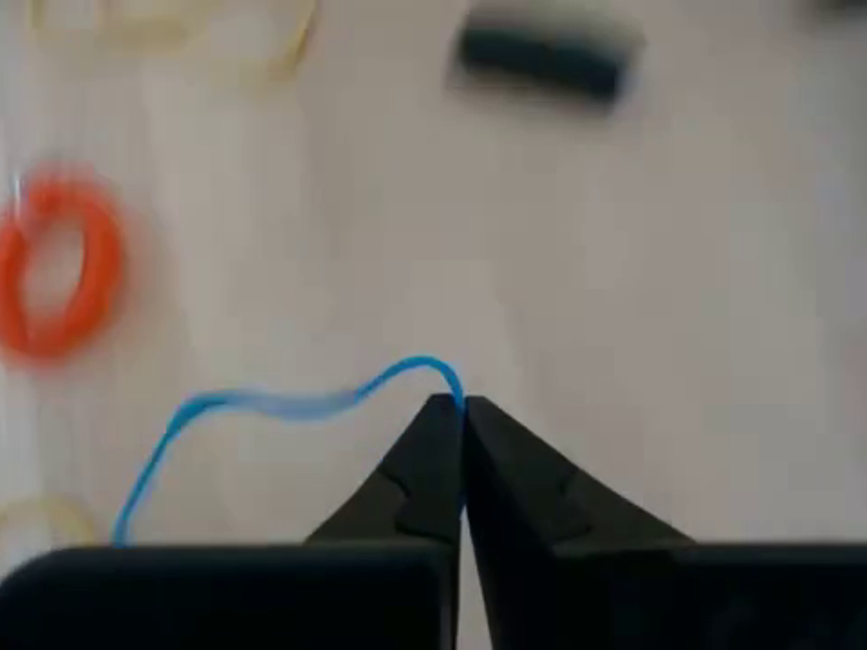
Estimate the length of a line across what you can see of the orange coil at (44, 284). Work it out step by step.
Physical span ≈ 5.9 cm
Edges: (21, 355), (80, 179)
Span in the image = √((80 − 21)² + (355 − 179)²) = 186 px
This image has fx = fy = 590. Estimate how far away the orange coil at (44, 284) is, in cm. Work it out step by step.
Distance from the camera = focal length × physical span ÷ span in the image = 590 × 5.9 ÷ 186 = 18.7 cm
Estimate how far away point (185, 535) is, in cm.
16.5
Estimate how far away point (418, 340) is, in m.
0.181
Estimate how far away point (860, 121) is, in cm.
20.6
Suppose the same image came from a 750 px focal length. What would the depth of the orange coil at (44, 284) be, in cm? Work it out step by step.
Distance from the camera = focal length × physical span ÷ span in the image = 750 × 5.9 ÷ 186 = 23.8 cm
